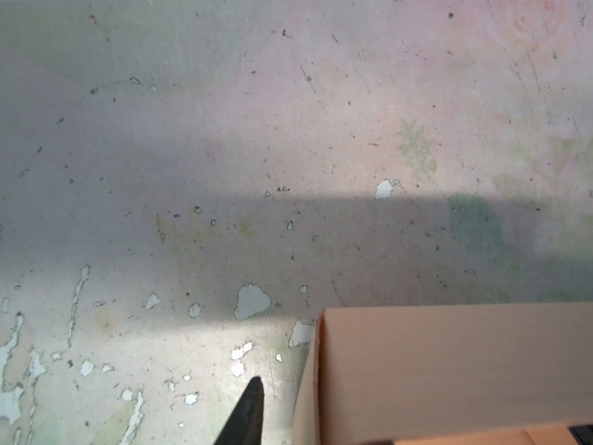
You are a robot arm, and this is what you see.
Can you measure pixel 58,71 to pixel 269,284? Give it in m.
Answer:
0.154 m
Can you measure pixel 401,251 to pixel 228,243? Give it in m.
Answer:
0.105 m
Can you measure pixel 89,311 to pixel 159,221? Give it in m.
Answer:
0.059 m
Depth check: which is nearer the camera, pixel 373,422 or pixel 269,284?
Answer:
pixel 373,422
